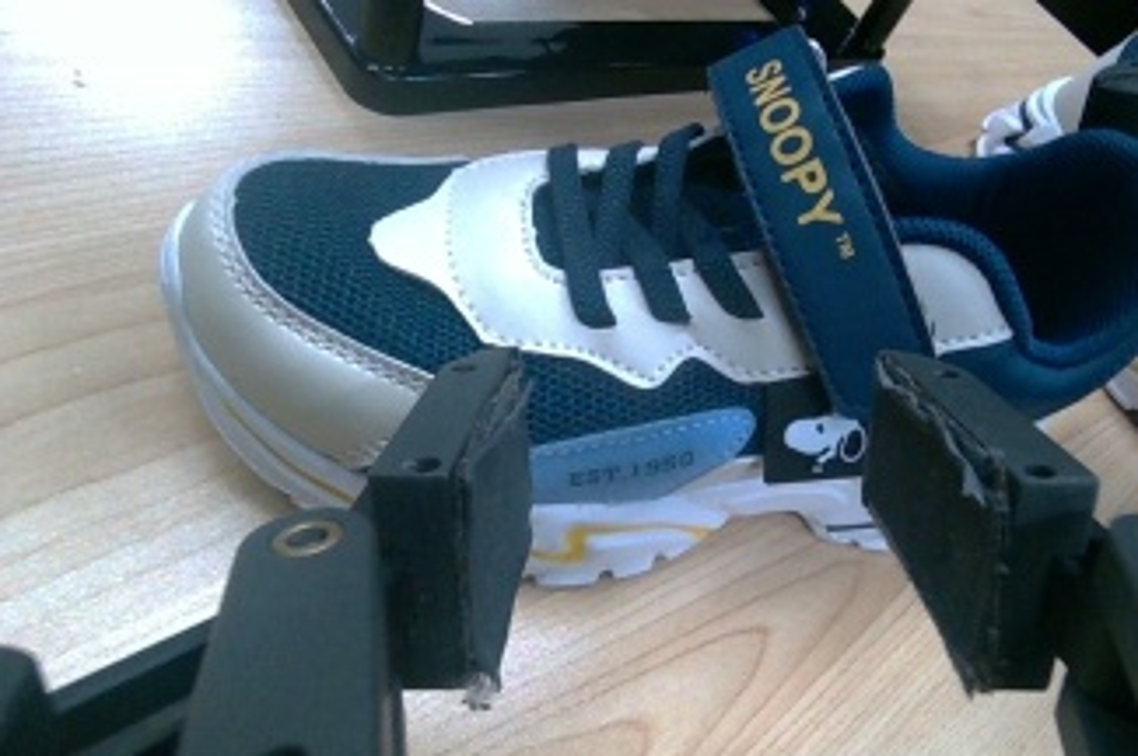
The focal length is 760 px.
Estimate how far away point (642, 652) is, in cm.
17.0
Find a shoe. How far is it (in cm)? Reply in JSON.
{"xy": [698, 285], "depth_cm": 15.2}
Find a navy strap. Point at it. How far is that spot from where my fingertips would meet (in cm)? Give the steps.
Where the fingertips would meet: pixel (718, 433), depth ~ 11.2 cm
Navy strap: pixel (803, 166), depth ~ 14.7 cm
Forward = object depth - fingertip depth = 14.7 - 11.2 = 3.5 cm
Right of the fingertips ~ 2.0 cm
Down from the fingertips ~ -5.1 cm
Distance = sqrt(forward**2 + right**2 + down**2) = sqrt(3.5**2 + 2.0**2 + (-5.1)**2) = 6.5 cm
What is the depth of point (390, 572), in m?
0.076
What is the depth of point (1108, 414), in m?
0.297
